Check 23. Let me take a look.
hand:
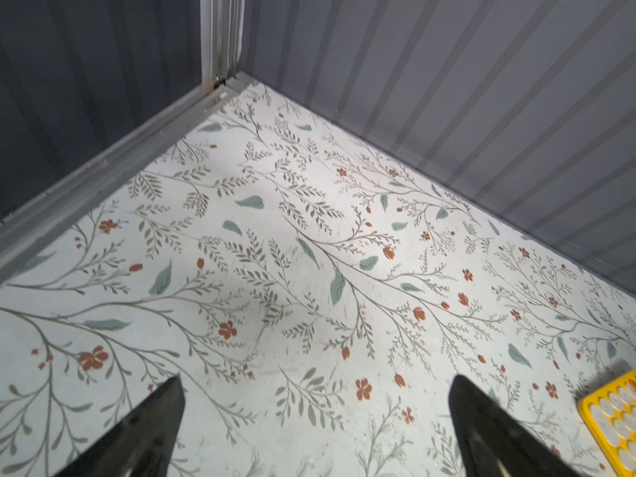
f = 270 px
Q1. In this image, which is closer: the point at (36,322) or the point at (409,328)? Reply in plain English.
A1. The nearer one is the point at (36,322).

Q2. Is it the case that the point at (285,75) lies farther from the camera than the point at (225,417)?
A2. Yes

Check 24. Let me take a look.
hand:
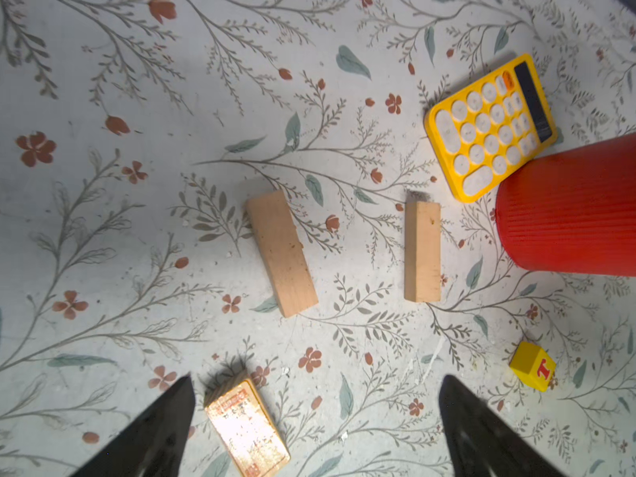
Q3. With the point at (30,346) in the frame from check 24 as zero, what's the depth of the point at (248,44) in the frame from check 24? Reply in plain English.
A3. 44 mm behind.

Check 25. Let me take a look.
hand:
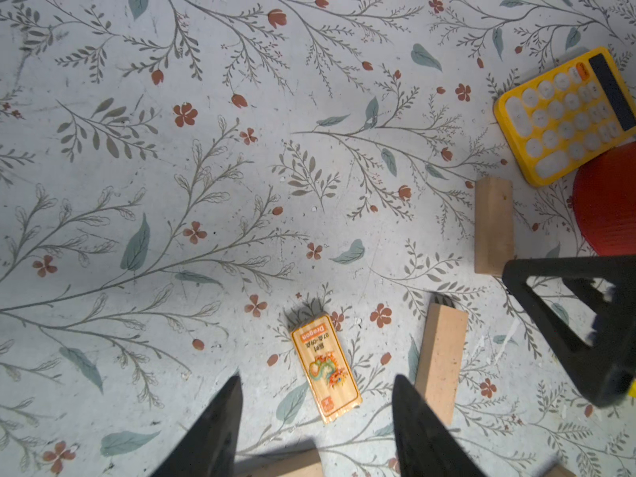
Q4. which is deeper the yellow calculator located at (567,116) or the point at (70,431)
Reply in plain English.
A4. The yellow calculator located at (567,116), it's more distant.

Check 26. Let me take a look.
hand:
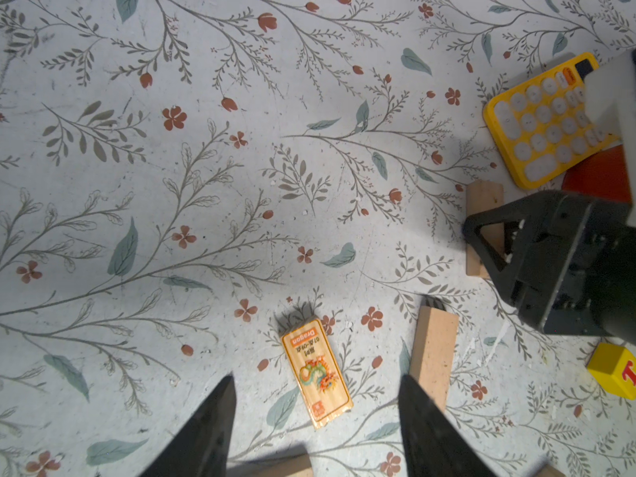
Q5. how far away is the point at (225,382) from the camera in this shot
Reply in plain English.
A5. 88 mm or so.

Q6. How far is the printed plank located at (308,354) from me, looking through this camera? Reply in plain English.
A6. Roughly 176 mm from the viewpoint.

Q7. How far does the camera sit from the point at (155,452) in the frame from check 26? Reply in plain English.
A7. I'd say 162 mm.

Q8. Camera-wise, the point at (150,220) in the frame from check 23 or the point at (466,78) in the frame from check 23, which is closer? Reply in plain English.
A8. The point at (150,220) in the frame from check 23 is closer to the camera.

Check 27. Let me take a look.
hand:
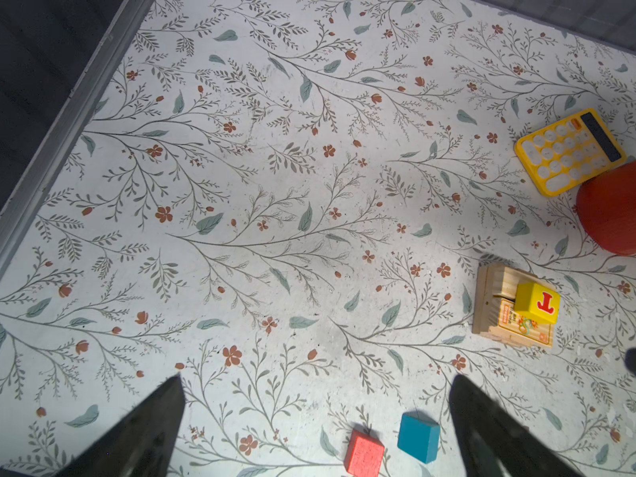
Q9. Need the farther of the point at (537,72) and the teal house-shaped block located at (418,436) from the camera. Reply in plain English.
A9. The point at (537,72) is the more distant one.

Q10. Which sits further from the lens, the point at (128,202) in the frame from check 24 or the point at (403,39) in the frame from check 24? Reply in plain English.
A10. That's the point at (403,39) in the frame from check 24.

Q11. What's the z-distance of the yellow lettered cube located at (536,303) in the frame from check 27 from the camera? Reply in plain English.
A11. Looks like 260 mm.

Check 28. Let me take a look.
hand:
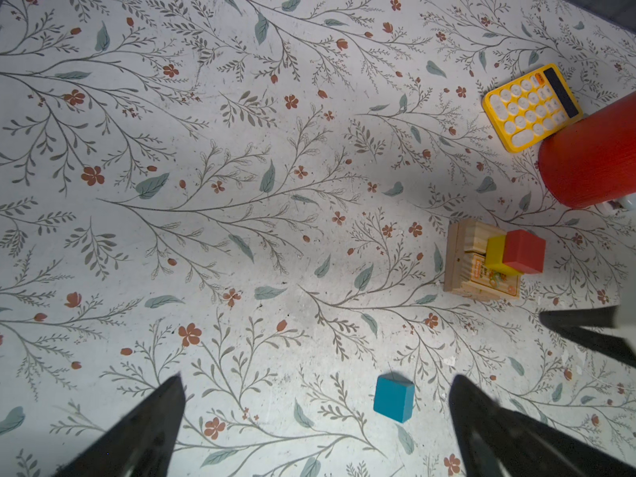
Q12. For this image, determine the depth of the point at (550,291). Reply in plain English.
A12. 340 mm or so.

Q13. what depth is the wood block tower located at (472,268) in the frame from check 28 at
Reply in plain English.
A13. Roughly 270 mm from the viewpoint.

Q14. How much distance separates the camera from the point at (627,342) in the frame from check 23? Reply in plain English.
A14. It's about 389 mm away.

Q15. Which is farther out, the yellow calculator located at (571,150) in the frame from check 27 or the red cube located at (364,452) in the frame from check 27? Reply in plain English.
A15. The yellow calculator is more distant.

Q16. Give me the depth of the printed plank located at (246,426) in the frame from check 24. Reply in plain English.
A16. That's 163 mm.

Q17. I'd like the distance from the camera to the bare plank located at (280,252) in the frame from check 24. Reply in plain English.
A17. Depth: 173 mm.

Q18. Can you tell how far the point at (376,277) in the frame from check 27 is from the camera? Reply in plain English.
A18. Its depth is about 313 mm.

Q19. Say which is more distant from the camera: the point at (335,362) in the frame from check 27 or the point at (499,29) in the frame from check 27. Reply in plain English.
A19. The point at (499,29) in the frame from check 27, I'd say.

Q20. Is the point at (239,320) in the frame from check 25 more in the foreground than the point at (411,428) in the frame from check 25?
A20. No

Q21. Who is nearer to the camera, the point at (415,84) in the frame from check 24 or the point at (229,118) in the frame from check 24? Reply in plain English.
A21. The point at (229,118) in the frame from check 24.

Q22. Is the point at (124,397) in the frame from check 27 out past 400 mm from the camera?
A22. No

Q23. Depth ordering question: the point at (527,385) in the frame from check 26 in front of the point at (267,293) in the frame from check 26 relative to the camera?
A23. No

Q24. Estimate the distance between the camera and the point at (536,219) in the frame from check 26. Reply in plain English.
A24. About 155 mm from the camera.

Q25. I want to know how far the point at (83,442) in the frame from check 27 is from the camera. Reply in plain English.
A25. Maybe 242 mm.

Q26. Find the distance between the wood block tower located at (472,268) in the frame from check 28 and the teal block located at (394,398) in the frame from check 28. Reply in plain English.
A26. 141 mm or so.

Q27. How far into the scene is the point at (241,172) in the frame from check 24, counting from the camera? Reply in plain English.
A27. The point at (241,172) in the frame from check 24 sits about 179 mm away.

